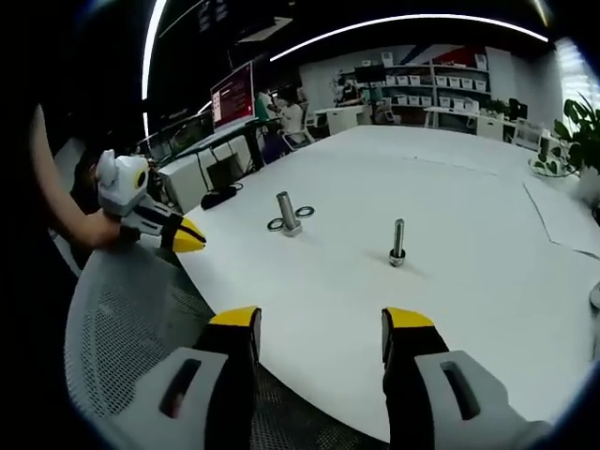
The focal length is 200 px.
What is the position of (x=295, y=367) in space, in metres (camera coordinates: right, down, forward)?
(-0.016, 0.133, 0.147)

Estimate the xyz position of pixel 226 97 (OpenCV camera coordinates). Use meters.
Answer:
(-0.400, -0.586, 0.710)

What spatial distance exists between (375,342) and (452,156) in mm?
602

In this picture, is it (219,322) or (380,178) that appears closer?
(219,322)

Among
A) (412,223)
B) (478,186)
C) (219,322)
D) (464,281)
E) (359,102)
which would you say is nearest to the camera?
(219,322)

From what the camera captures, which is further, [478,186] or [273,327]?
[478,186]

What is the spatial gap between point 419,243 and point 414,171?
268mm

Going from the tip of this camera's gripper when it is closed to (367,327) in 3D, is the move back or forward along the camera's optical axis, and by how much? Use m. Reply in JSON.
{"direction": "forward", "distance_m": 0.041}

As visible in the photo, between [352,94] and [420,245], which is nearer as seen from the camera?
[420,245]

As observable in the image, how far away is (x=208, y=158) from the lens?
206.0 centimetres

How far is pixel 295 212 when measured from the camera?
37.3cm

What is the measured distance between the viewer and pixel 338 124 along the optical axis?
10.538ft

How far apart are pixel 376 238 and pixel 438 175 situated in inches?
10.76

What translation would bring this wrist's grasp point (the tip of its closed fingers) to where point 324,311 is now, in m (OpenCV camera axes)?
(0.001, 0.038, 0.067)

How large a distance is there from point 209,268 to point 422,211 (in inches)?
14.47

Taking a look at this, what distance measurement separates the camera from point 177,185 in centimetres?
188.7

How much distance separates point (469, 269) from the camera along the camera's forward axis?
0.18 metres

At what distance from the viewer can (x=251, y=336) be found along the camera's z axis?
0.260 feet

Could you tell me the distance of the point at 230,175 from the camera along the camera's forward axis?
7.354 feet

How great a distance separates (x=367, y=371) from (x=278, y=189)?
437 mm

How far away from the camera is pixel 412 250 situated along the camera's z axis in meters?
0.23

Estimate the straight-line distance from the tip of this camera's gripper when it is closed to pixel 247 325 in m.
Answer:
0.06

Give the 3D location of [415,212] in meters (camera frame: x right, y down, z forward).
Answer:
(0.171, -0.020, 0.299)

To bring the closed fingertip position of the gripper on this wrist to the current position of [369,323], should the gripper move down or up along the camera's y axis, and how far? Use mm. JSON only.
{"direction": "down", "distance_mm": 43}

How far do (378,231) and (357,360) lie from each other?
0.19 m

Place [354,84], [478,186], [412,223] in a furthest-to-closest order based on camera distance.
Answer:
[354,84] → [478,186] → [412,223]

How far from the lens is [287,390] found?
0.13m
